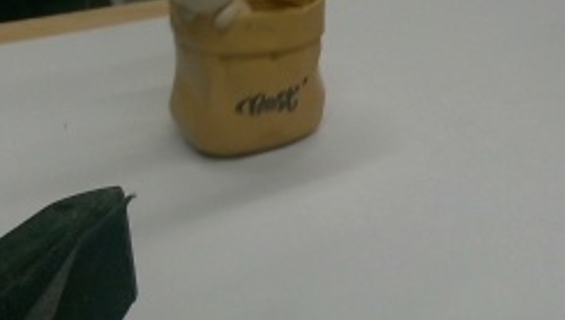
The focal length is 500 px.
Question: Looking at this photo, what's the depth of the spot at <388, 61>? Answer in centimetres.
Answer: The camera is 37 centimetres from the spot at <388, 61>.

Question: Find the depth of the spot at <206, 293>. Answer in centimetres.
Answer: That's 20 centimetres.

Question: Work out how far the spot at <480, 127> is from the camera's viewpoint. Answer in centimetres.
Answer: The depth is 29 centimetres.

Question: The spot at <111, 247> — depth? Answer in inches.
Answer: Roughly 3 inches.

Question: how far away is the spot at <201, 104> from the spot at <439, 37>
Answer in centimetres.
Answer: My estimate is 23 centimetres.

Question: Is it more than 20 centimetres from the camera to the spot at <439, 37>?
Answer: Yes

